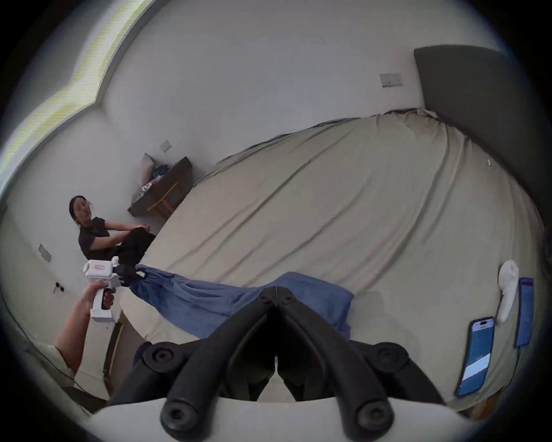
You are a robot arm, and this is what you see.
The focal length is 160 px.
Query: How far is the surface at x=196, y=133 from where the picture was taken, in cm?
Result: 131.7
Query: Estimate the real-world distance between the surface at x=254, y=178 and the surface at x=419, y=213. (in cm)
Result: 72.2
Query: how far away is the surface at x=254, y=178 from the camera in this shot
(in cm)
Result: 81.6
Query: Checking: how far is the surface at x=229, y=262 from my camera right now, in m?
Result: 0.470
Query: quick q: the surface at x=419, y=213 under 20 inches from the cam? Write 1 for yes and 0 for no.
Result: 1
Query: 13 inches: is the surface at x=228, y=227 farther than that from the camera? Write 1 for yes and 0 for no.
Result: 1
